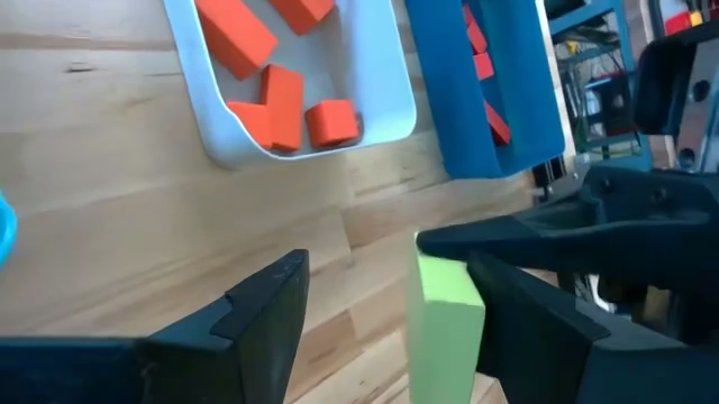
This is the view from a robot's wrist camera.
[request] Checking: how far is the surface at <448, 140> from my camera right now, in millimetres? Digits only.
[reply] 403
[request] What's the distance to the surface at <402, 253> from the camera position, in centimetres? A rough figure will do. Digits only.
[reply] 36
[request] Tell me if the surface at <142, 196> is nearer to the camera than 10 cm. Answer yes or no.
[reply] No.
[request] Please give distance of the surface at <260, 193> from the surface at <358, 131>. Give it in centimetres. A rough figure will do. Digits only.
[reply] 10
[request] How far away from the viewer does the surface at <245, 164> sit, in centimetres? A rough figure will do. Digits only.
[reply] 25
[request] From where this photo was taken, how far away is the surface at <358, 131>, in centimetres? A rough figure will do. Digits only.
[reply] 31
